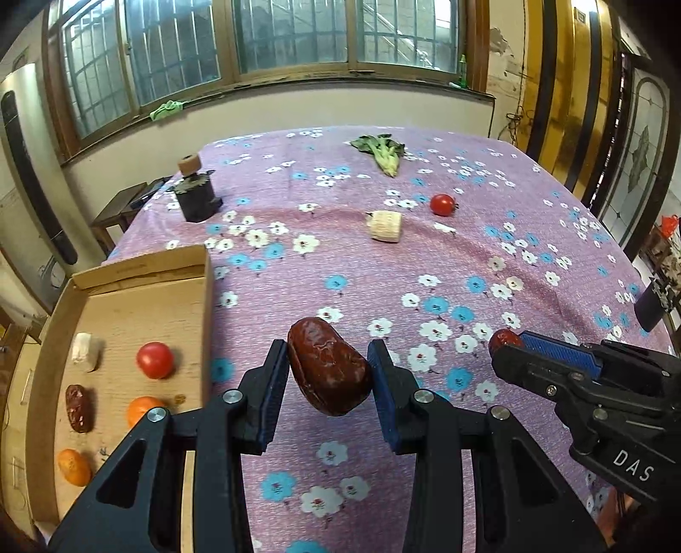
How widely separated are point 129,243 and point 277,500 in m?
0.374

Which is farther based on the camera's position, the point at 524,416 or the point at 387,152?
the point at 387,152

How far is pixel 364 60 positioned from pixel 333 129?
0.883 m

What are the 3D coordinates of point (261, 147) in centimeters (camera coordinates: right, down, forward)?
(-15.0, -29.8, 53.1)

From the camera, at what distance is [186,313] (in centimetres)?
22.4

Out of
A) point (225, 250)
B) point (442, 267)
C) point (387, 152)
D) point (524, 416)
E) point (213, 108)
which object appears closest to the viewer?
point (524, 416)

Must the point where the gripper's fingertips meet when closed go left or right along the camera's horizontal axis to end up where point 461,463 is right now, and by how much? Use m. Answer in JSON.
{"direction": "right", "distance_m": 0.034}

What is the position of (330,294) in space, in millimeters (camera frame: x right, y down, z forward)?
(3, 14, 238)

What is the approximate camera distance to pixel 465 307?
0.711 ft

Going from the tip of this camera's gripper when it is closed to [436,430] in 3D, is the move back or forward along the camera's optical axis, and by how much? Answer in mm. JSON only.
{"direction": "back", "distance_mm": 69}

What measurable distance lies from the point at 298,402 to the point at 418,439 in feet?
0.405

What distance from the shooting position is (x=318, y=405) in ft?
0.337

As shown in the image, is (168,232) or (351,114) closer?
(168,232)

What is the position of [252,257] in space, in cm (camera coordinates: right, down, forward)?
(-8.2, -2.3, 27.8)

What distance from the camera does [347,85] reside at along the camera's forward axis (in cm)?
99.8

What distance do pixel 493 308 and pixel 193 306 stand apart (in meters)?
0.290

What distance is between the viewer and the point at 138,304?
227 mm

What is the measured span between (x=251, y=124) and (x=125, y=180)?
919 millimetres

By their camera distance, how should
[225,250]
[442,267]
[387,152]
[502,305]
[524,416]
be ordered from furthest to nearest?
[387,152] → [225,250] → [442,267] → [502,305] → [524,416]

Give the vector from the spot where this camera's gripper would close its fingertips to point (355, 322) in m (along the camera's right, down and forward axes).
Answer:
(0.023, 0.001, 0.085)

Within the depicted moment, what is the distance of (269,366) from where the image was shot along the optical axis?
0.097 m

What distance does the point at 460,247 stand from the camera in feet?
0.853

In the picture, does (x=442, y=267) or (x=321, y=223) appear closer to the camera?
(x=442, y=267)

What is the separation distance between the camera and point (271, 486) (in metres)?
0.128

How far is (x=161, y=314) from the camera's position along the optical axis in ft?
0.724

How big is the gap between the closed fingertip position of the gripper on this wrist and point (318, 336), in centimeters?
2.3

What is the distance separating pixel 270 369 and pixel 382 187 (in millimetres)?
339
